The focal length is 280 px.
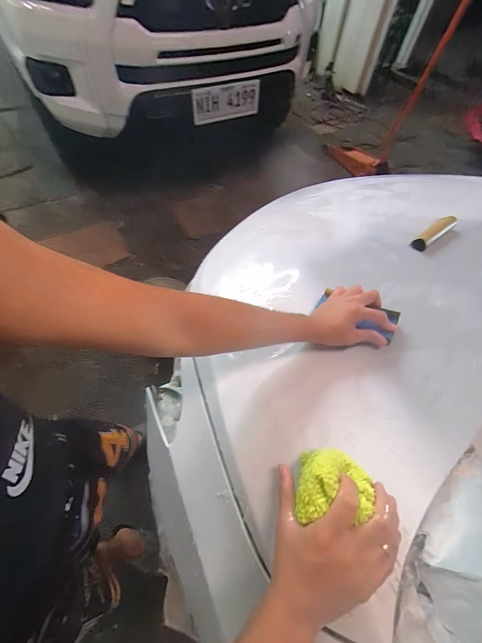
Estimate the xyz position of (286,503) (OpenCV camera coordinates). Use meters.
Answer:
(0.055, 0.219, 0.338)

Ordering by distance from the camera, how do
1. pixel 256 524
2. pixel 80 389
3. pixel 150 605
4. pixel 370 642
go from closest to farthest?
pixel 370 642 < pixel 256 524 < pixel 150 605 < pixel 80 389

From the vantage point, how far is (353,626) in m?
0.293

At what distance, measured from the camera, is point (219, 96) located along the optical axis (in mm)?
1373

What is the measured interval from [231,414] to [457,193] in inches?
32.88

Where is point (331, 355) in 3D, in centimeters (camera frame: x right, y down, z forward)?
(15.7, 6.0, 49.0)

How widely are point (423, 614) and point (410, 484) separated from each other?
0.122 meters

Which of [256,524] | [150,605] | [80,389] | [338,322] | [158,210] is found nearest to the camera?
[256,524]

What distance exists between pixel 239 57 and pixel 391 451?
1.665 m

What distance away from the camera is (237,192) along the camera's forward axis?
86.59 inches

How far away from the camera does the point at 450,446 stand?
394 mm

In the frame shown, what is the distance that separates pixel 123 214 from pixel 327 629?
2.169 metres

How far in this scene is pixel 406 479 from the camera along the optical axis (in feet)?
1.216

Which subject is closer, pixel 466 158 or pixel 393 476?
pixel 393 476

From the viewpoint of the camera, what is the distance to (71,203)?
1.948m

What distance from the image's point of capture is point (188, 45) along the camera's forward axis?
1.186 m

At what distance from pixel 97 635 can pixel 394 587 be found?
1.165 metres

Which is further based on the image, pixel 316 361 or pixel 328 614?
pixel 316 361

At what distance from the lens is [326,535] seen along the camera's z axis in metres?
0.287

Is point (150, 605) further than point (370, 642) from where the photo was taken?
Yes

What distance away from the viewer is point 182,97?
1.363 m

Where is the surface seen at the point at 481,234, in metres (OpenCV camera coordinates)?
(0.558, -0.203, 0.652)

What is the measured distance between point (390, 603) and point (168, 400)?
549mm
